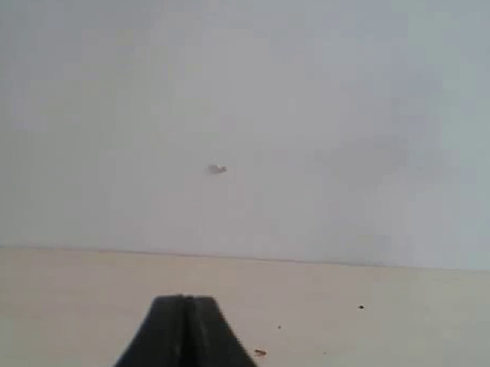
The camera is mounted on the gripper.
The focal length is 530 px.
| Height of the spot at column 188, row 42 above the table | 27 cm |
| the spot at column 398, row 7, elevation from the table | 33 cm |
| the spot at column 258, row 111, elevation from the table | 20 cm |
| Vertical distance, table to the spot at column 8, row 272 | 0 cm |
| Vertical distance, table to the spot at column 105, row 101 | 20 cm |
